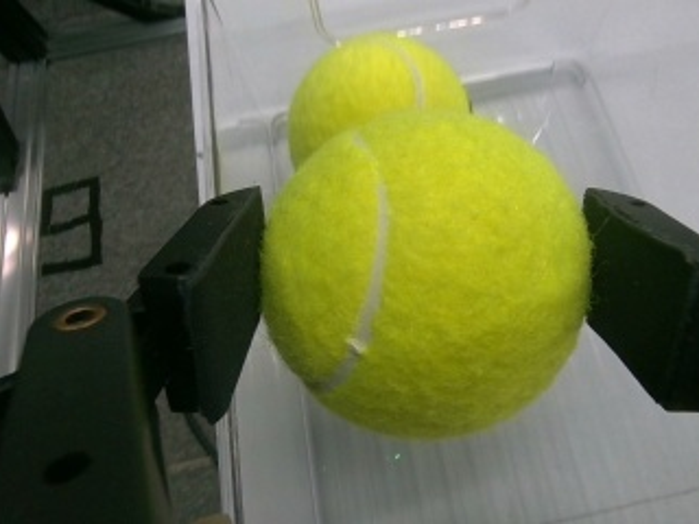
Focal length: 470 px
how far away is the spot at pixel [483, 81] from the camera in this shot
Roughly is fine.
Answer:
Looks like 22 centimetres.
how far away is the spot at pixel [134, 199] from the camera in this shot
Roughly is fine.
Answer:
Looks like 102 centimetres.
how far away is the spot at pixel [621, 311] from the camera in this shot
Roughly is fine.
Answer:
Looks like 9 centimetres.
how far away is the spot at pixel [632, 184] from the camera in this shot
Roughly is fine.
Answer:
Looks like 19 centimetres.
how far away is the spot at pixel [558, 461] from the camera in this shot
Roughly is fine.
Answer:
Looks like 15 centimetres.
